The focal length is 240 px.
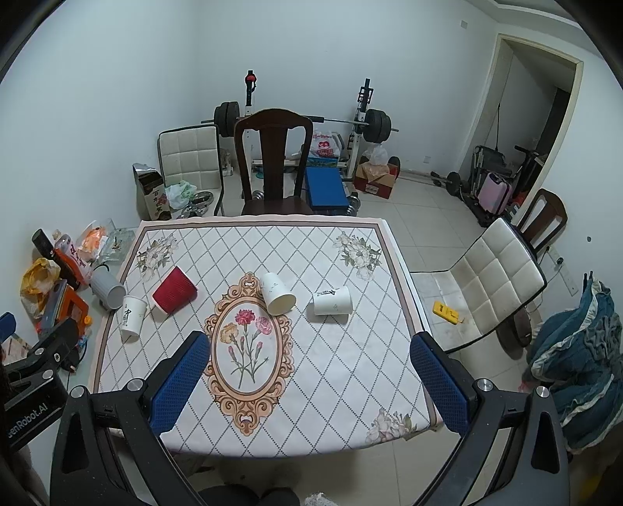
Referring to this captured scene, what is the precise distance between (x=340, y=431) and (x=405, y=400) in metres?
0.173

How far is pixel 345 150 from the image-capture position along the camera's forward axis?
2.312 meters

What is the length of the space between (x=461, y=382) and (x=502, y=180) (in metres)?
3.101

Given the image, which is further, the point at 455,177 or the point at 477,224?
the point at 455,177

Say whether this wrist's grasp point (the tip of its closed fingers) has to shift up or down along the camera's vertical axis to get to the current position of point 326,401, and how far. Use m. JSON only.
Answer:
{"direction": "down", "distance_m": 0.267}

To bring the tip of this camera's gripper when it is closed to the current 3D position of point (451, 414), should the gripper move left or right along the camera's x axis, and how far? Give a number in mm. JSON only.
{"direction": "right", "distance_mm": 53}

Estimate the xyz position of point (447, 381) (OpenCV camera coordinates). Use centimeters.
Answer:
(5.2, 4.5, 7.3)

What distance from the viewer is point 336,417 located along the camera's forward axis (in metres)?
0.449

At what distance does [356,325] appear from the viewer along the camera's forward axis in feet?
1.973

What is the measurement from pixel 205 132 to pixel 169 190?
1.368ft

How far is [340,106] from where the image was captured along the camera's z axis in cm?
197.4

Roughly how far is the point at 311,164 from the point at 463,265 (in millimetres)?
1609

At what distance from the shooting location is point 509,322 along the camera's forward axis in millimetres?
1408

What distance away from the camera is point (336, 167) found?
86.03 inches

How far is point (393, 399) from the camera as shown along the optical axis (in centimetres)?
48.0

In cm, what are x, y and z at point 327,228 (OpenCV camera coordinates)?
(6.2, -12.6, 82.1)

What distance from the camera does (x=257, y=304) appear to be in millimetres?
612

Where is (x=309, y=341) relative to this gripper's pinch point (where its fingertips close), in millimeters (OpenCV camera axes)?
(-1, 150, 434)

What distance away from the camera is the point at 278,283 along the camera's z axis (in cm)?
58.7

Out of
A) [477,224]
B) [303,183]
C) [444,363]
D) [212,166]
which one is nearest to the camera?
[444,363]

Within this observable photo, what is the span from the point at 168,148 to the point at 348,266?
135.2 cm

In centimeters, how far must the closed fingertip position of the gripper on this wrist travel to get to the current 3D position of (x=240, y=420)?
44.5

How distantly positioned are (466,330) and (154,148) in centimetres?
202.6

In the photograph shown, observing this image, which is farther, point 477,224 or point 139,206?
point 477,224

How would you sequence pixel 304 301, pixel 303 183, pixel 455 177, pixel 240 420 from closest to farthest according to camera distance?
1. pixel 240 420
2. pixel 304 301
3. pixel 303 183
4. pixel 455 177

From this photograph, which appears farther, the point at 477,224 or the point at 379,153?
the point at 477,224

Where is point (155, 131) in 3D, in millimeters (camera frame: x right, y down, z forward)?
(-967, -836, 1101)
